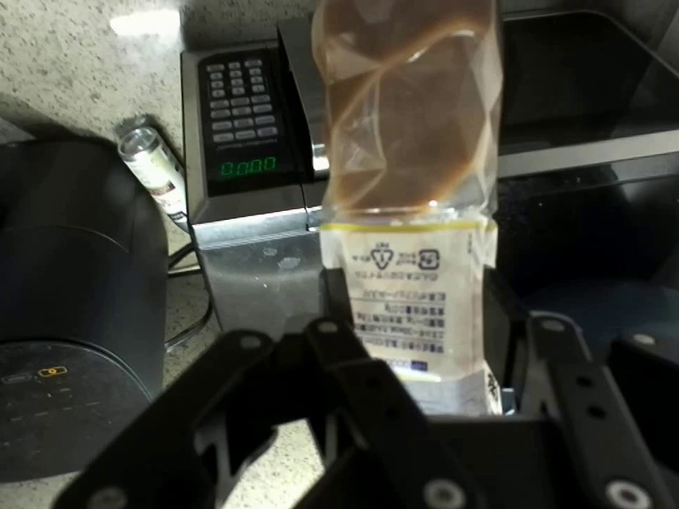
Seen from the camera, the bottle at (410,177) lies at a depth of 0.161 m.
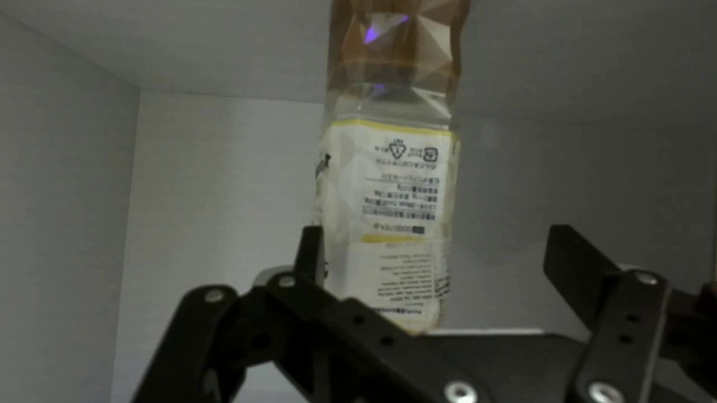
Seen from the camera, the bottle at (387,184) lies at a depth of 0.172 m.
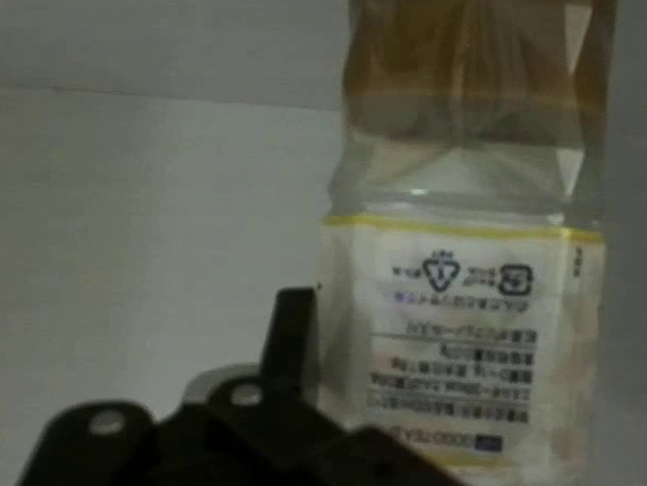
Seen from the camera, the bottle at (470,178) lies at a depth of 0.149 m.
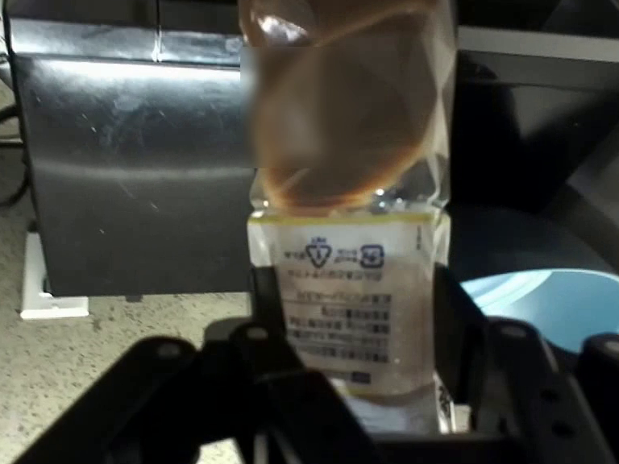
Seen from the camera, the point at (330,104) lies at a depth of 0.162 m.
